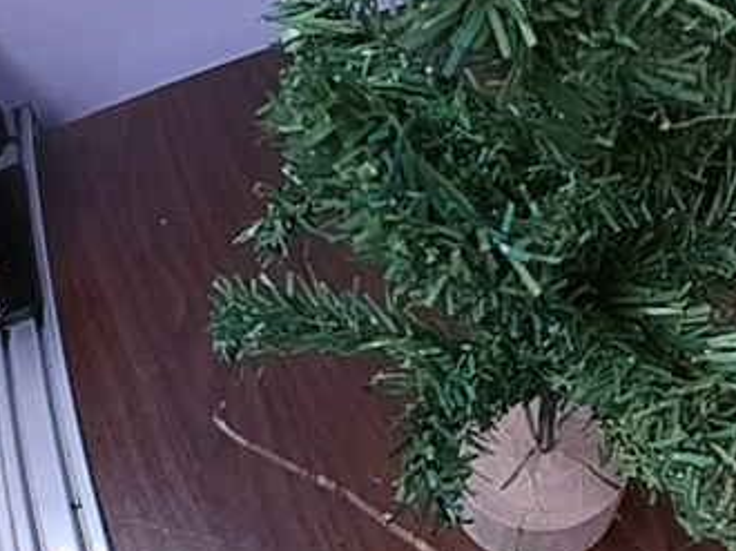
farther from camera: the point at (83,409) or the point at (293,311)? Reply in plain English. Comparing the point at (83,409) with the point at (293,311), the object at greater depth is the point at (83,409).
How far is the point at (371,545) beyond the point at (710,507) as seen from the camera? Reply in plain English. Relative to the camera, the point at (371,545) is deeper than the point at (710,507) by 223 millimeters.
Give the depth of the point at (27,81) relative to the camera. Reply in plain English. From the viewpoint of this photo, the point at (27,81) is 732 millimeters away.
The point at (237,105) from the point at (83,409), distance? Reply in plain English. The distance of the point at (237,105) from the point at (83,409) is about 334 millimeters.
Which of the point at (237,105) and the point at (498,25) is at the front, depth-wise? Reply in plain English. Between the point at (498,25) and the point at (237,105), the nearer to the camera turns out to be the point at (498,25).
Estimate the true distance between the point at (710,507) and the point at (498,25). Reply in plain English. The segment joining the point at (710,507) and the point at (498,25) has a length of 130 millimeters.
